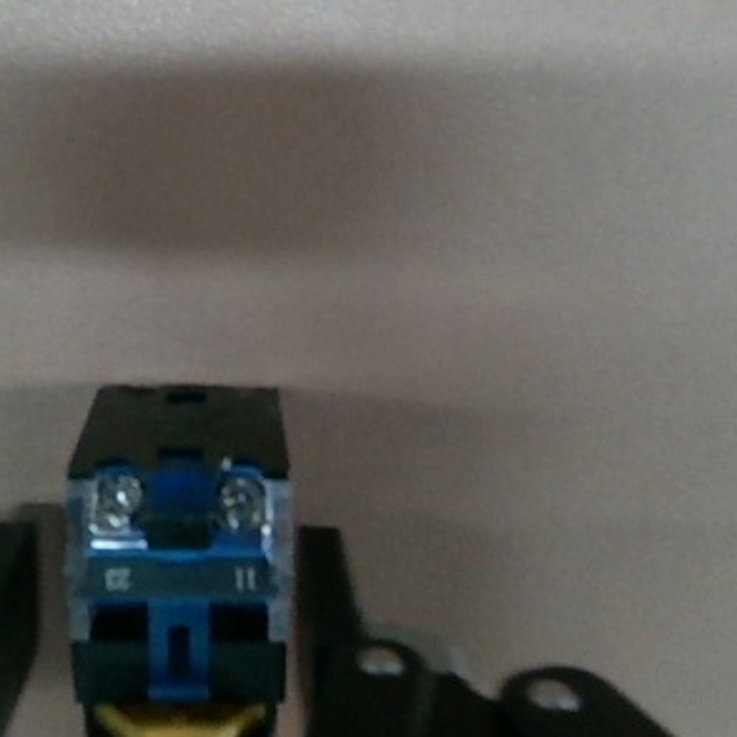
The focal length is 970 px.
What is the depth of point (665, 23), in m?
0.144
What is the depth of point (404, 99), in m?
0.146
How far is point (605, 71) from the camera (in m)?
0.145
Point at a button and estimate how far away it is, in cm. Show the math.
Position in the image: (179, 567)
Endpoints: (68, 606), (292, 606)
Size in the image = 292 - 68 = 224 px
Real size ≈ 2.9 cm
Depth = focal length × real size / size in the image = 970 × 2.9 / 224 = 12.6 cm
